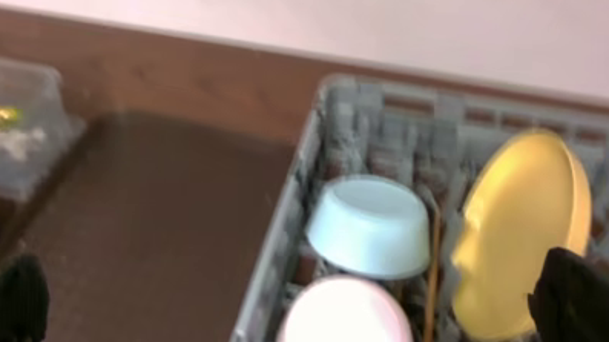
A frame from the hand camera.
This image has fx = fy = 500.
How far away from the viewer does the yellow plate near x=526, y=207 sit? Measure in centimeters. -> 44.8 cm
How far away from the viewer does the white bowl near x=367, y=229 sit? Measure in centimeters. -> 43.3 cm
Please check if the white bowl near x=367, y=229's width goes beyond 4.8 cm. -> Yes
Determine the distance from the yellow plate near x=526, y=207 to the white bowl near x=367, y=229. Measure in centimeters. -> 14.8 cm
